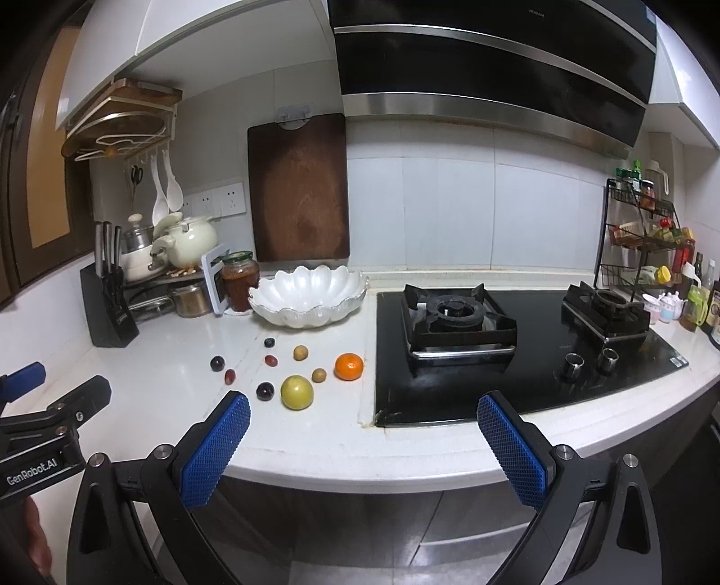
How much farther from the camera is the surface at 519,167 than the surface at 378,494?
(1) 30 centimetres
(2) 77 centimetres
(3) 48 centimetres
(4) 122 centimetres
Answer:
1
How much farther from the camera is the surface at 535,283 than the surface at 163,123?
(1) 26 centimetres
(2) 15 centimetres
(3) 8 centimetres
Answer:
1
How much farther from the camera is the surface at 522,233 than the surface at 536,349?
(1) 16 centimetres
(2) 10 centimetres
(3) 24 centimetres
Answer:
3
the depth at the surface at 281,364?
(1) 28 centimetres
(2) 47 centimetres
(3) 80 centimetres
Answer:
2
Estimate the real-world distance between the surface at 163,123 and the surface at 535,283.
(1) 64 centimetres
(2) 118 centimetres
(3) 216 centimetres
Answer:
2
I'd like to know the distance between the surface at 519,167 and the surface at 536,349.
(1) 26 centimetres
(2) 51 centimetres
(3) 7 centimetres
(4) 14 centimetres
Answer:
2
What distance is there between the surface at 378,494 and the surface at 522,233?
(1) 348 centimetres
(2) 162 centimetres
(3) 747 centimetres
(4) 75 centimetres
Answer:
4
